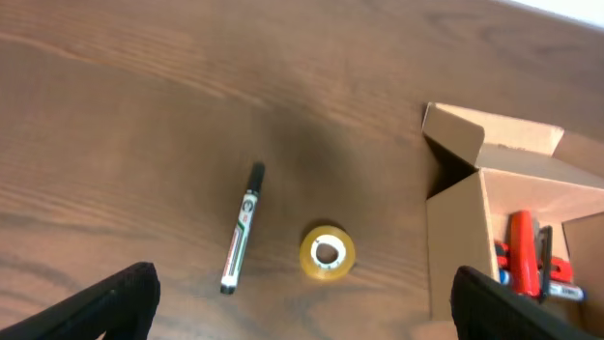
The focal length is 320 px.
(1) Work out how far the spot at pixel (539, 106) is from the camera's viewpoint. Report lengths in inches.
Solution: 18.5
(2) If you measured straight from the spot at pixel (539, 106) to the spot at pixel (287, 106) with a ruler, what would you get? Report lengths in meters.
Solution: 0.385
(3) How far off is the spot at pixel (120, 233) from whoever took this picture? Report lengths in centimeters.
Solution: 31.3
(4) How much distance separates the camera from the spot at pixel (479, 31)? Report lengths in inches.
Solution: 20.0
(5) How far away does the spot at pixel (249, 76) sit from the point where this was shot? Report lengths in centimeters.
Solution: 40.6
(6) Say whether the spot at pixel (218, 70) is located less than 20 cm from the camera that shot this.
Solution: No.
